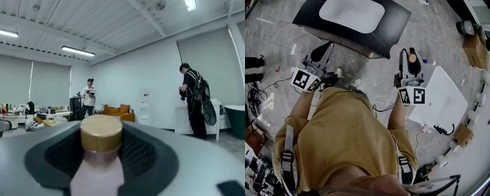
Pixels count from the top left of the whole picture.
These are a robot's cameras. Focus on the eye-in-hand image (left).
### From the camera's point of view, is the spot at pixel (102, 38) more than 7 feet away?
Yes.

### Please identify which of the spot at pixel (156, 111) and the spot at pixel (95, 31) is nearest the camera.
The spot at pixel (95, 31).

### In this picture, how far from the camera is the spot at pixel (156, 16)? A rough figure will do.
7 feet.

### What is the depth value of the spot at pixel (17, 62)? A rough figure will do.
9 feet.

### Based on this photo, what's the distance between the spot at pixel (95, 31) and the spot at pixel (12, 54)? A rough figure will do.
11 feet.

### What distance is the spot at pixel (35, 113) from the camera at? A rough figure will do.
11 feet.

